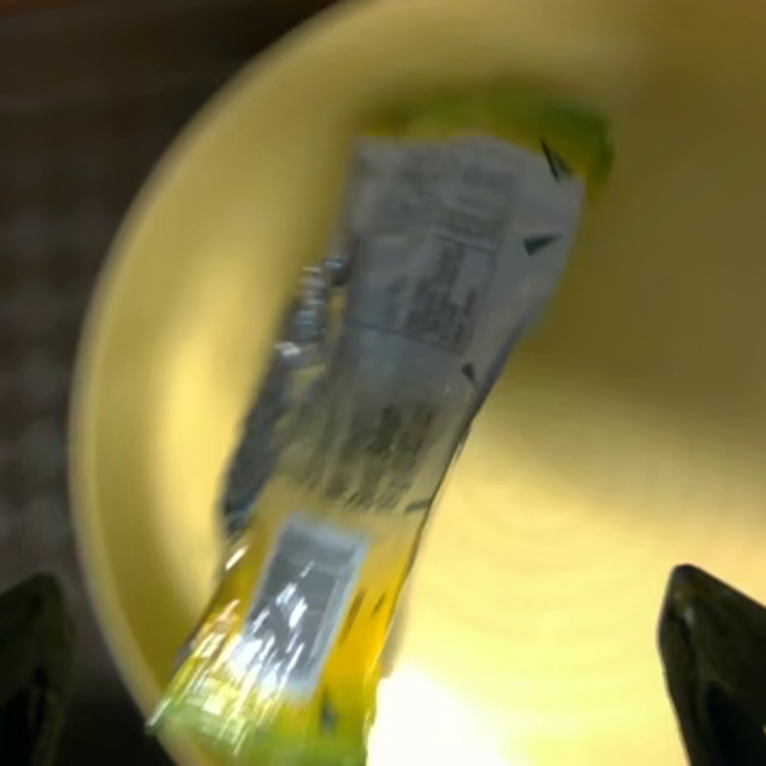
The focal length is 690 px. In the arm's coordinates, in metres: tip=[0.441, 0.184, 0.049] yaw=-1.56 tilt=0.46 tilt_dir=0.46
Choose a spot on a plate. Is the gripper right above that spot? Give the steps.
Plate: at (758, 422)
Spot straight below the gripper: (392, 564)
Gap right in the picture ~ 0.070 m
Gap up in the picture ~ 0.025 m
Picture right, in the arm's axes = (cos(yaw), sin(yaw)) = (cos(-1.56), sin(-1.56)) = (0.011, -1.000)
Picture up, in the arm's axes = (-sin(yaw), cos(yaw)) = (1.000, 0.011)
Move = gap right * picture right + gap up * picture up = 0.070 * (0.011, -1.000) + 0.025 * (1.000, 0.011) = (0.026, -0.070) m
New position = tip + move = (0.441, 0.184) + (0.026, -0.070) = (0.467, 0.114) m
Length of the move = sqrt(0.026**2 + (-0.070)**2) = 0.075 m
Lined up (within 0.02 m)? 0.075 >= 0.02, so no
